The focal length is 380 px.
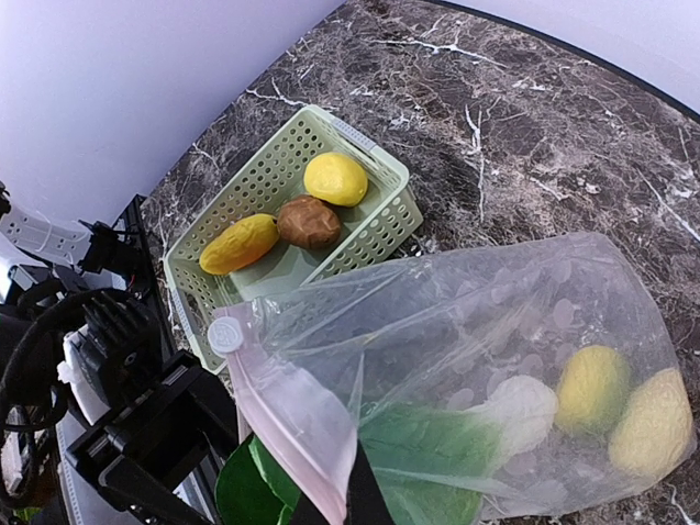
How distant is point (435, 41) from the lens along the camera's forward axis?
51.2cm

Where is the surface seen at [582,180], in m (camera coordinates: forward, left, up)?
(0.338, -0.245, 0.086)

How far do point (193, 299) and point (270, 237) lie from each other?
131 mm

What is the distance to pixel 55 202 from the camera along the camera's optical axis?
68.0 centimetres

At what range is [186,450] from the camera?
19.5cm

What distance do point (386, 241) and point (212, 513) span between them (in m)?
0.41

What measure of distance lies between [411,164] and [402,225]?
0.10m

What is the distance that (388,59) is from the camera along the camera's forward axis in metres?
0.54

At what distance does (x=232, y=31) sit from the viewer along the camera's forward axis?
64.4cm

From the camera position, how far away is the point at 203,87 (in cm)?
70.0

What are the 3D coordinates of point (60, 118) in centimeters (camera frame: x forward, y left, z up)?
(57.1, 58.8, 29.6)

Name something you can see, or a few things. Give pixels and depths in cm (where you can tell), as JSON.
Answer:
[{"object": "pale green lattice basket", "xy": [378, 230], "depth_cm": 36.6}, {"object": "lemon", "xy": [335, 178], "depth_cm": 42.4}, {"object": "potato", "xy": [309, 221], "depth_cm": 41.2}, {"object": "zip-top bag", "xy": [526, 328]}]

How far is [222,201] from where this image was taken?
0.47 m

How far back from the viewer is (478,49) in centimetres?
46.7

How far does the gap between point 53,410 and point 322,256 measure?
33.3 centimetres

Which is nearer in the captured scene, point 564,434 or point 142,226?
point 564,434

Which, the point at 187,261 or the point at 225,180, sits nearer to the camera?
the point at 187,261

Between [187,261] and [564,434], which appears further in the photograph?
[187,261]
